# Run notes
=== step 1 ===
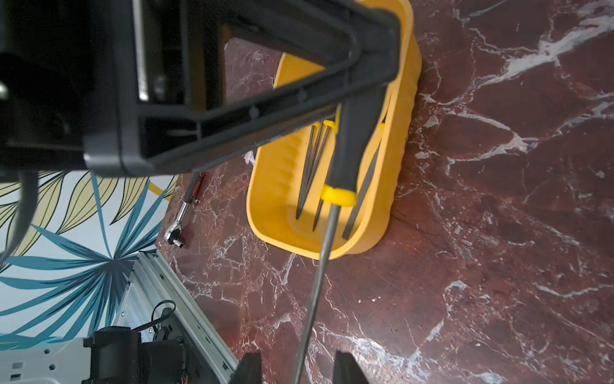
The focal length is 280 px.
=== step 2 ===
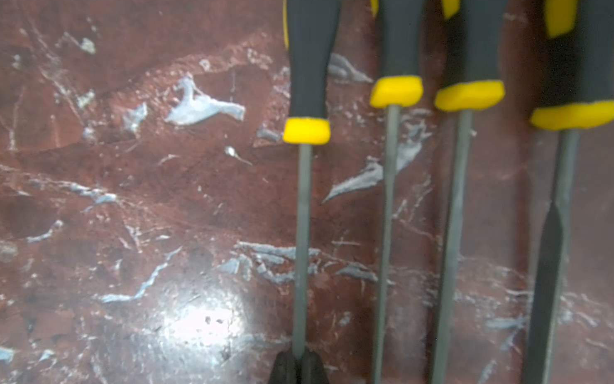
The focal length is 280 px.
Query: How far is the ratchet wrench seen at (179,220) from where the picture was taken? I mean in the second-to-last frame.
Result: Close to 53.8 centimeters.
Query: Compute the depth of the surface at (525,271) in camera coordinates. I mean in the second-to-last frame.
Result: 21.2 centimeters or so.
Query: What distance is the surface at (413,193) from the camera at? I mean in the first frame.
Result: About 27.8 centimeters from the camera.
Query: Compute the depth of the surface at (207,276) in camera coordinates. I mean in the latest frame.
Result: Around 9.7 centimeters.
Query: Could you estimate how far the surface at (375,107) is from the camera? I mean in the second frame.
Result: It's roughly 9.1 centimeters from the lens.
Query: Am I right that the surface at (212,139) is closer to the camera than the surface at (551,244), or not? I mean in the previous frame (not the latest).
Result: Yes
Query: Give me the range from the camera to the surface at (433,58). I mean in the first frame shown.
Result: It's roughly 30.0 centimeters from the lens.
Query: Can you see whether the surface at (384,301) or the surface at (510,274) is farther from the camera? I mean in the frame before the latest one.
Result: The surface at (384,301) lies farther out.
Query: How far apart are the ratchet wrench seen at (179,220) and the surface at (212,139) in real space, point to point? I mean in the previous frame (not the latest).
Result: Around 52.2 centimeters.
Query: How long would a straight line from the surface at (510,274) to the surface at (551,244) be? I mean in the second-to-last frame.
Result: Estimated: 3.3 centimeters.
